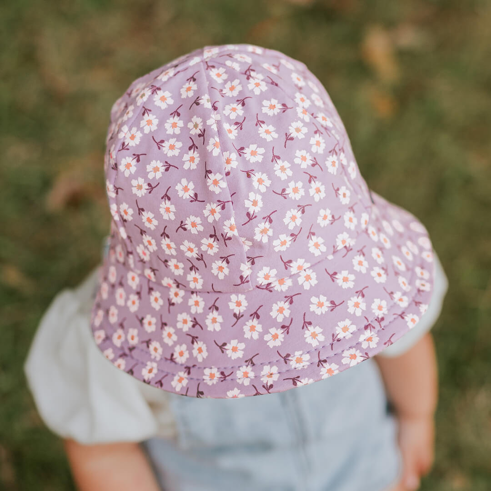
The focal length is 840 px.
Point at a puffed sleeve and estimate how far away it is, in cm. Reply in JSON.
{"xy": [87, 379], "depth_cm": 64.7}
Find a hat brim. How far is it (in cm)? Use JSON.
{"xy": [287, 336], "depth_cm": 54.7}
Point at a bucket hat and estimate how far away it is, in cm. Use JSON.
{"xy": [248, 233], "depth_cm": 52.9}
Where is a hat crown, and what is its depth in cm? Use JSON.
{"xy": [230, 172], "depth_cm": 52.2}
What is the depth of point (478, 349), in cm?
93.5
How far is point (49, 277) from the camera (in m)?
0.965
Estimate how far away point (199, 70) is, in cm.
54.2
